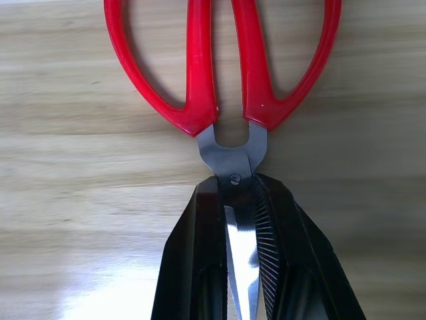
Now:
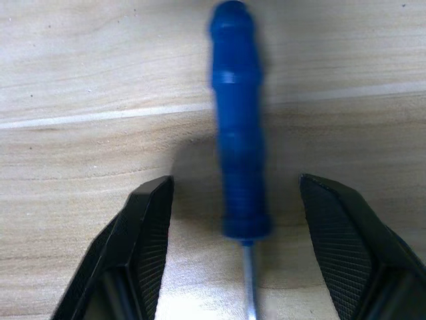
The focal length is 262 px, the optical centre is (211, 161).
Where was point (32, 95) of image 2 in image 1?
out of view
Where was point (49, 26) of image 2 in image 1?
out of view
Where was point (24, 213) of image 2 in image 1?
out of view
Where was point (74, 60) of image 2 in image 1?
out of view
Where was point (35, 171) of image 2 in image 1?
out of view
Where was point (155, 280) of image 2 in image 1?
on the gripper
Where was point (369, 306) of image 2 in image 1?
on the gripper
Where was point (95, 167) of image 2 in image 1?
out of view
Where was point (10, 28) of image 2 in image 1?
out of view
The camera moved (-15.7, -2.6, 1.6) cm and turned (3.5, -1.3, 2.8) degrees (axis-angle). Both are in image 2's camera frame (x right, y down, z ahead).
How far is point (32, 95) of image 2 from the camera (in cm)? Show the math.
Match in image 1: out of view, so can't triangulate
Depth by eye ≈ 11.7 cm
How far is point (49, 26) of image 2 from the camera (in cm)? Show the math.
Match in image 1: out of view, so can't triangulate
Depth by eye ≈ 11.9 cm
